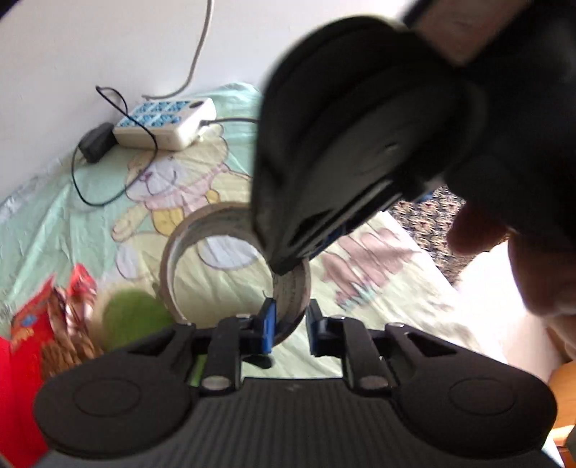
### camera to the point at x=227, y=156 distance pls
305 mm.

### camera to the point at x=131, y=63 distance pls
317 mm.

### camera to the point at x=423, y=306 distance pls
191 mm.

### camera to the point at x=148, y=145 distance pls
321 mm.

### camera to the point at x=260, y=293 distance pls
203 mm.

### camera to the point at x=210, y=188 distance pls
273 mm.

